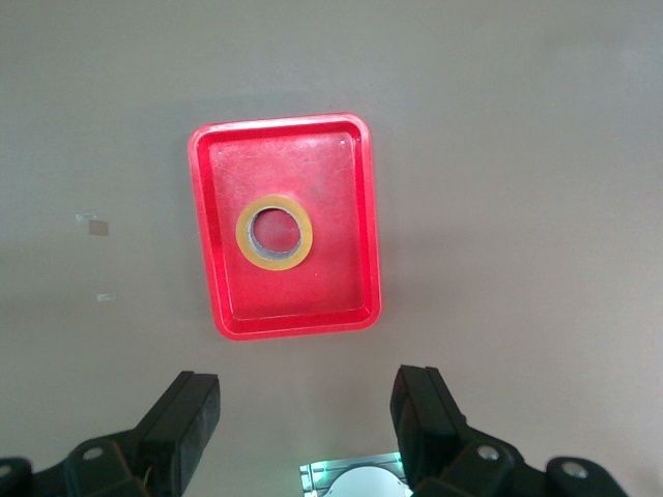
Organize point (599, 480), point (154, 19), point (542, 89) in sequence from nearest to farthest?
point (599, 480) < point (154, 19) < point (542, 89)

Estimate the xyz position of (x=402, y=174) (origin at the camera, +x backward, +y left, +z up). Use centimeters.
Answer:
(-62.0, -10.6, 11.7)

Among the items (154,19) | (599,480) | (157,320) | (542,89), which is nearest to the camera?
(599,480)

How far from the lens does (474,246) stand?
0.648 m

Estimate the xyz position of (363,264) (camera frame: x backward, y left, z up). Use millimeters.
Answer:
(-640, -46, -23)

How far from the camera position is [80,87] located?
0.577 meters

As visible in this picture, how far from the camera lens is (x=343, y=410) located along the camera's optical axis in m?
0.702

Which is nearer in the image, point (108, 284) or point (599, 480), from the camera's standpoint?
point (599, 480)

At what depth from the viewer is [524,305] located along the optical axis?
0.673 meters

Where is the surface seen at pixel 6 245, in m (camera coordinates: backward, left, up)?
(-0.620, 0.511, 0.007)

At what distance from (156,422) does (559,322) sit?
2.268 feet

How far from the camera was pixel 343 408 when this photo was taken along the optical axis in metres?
0.701

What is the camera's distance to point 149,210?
2.028 ft

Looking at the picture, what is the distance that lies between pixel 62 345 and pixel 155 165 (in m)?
0.342

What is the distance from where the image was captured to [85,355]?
2.174ft

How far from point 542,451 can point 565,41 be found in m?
0.700

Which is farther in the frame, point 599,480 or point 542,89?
point 542,89

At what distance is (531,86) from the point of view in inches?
23.60

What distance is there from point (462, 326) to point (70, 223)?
651 mm

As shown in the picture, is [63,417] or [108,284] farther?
[63,417]

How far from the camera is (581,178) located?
0.631m

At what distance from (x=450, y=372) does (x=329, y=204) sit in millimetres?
358

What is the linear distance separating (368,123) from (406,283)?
0.851 ft
